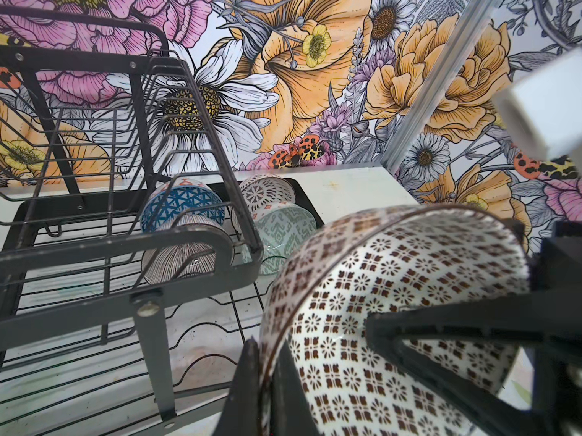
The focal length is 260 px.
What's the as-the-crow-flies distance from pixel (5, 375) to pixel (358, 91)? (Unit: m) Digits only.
0.695

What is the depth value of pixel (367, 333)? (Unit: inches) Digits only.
5.5

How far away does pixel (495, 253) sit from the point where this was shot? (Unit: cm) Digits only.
12.2

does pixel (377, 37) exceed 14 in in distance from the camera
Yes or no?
Yes.

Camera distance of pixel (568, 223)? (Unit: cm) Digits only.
15.9

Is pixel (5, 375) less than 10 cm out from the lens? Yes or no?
No.

